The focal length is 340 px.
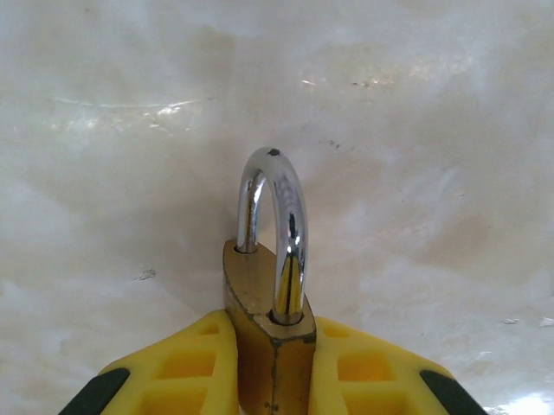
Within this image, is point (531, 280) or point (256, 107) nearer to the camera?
point (256, 107)

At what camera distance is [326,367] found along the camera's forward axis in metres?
0.066

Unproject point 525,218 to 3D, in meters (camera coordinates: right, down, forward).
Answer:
(0.088, 0.003, 0.116)

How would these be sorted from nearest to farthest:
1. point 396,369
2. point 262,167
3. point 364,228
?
1. point 396,369
2. point 262,167
3. point 364,228

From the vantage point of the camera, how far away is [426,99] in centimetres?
9.9

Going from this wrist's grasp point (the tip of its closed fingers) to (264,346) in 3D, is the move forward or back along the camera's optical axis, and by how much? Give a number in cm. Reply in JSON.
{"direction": "back", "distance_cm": 2.5}

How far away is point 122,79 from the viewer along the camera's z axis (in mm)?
91

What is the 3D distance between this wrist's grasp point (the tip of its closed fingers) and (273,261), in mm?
20

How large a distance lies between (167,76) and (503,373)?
17.1 cm

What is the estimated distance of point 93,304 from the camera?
113mm

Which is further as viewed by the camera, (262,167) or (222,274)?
(222,274)

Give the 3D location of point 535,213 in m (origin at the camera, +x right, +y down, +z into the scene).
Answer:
(0.091, 0.001, 0.116)

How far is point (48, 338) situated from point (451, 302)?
0.145 m

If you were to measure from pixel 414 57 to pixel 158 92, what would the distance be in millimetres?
72

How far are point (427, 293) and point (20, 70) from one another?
144 mm

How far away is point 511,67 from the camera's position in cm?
9.8

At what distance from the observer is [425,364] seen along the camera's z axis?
0.067 meters

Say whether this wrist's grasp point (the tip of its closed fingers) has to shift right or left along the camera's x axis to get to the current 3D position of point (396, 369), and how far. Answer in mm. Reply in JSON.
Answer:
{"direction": "right", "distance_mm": 23}

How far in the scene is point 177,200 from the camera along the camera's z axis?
10.3 cm

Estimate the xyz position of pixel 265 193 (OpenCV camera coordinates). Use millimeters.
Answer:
(-2, -5, 105)

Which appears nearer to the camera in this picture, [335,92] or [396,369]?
[396,369]

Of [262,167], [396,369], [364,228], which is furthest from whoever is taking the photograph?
[364,228]

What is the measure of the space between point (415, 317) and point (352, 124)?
0.077 m

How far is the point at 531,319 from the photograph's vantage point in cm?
13.2

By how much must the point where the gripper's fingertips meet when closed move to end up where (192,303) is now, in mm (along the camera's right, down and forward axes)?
(-28, -2, 23)

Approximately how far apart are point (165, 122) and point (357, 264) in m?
0.076

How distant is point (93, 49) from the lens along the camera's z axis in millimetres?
88
